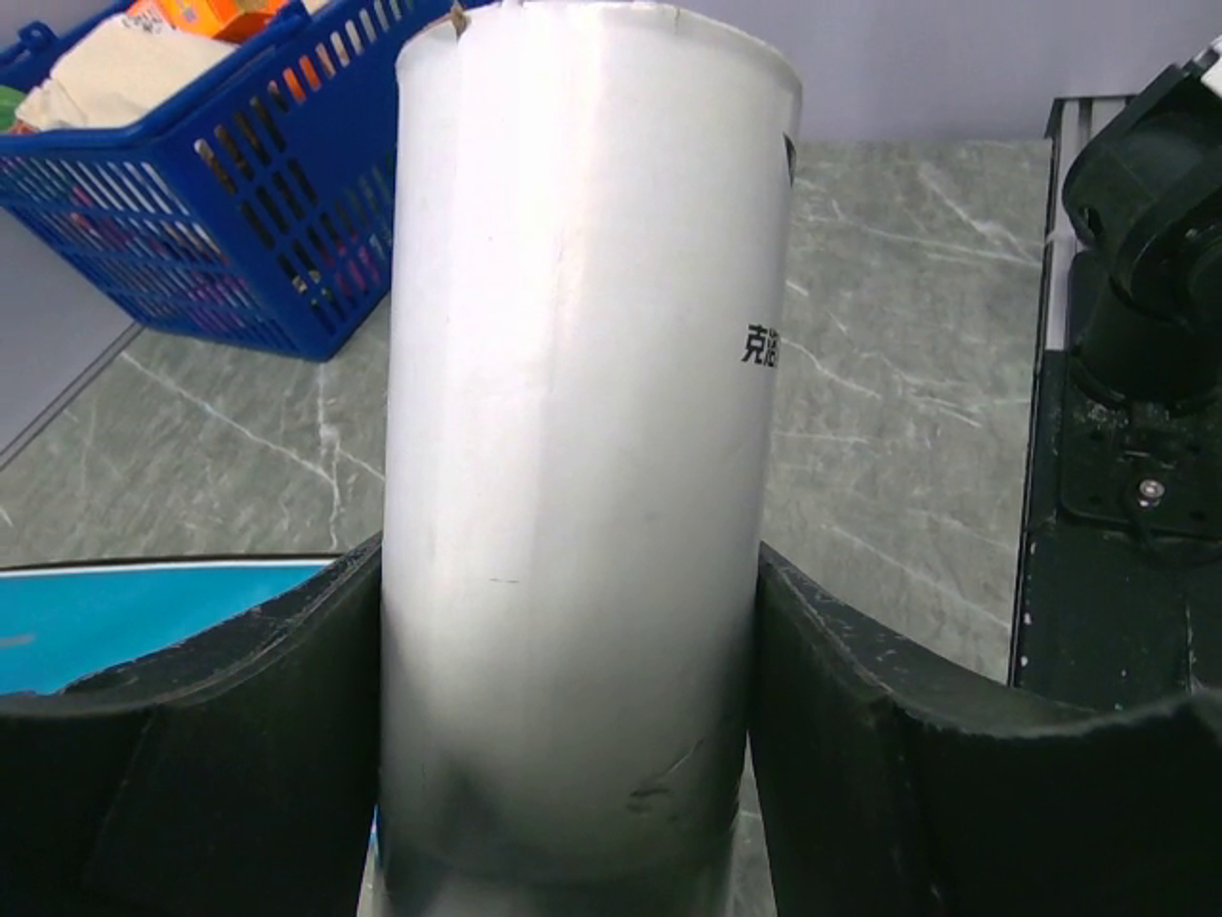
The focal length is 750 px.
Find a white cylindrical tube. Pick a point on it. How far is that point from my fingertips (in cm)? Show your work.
Where the fingertips would meet: pixel (578, 552), depth ≈ 14.9 cm
White cylindrical tube: pixel (592, 191), depth ≈ 9.1 cm
Ahead = object depth - fingertip depth = 9.1 - 14.9 = -5.8 cm
Right of the fingertips ≈ 0.4 cm
Down from the fingertips ≈ -5.1 cm
Total distance = √(ahead² + right² + down²) = √((-5.8)² + 0.4² + (-5.1)²) = 7.7 cm
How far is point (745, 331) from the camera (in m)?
0.10
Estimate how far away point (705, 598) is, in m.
0.10
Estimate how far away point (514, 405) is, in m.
0.09
